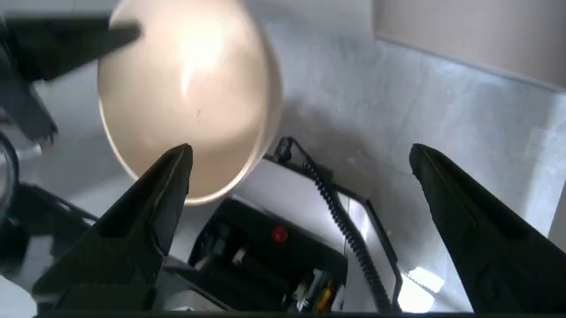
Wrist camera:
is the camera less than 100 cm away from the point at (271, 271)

yes

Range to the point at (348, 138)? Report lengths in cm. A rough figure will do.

It's 72 cm away.

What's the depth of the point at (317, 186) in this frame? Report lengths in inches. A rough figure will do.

It's 20 in away.

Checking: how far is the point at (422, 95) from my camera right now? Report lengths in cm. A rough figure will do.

I'd say 66 cm.

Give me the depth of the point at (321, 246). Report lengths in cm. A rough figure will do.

Around 53 cm.

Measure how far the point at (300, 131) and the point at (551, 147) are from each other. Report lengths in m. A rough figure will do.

Estimated: 0.53 m.

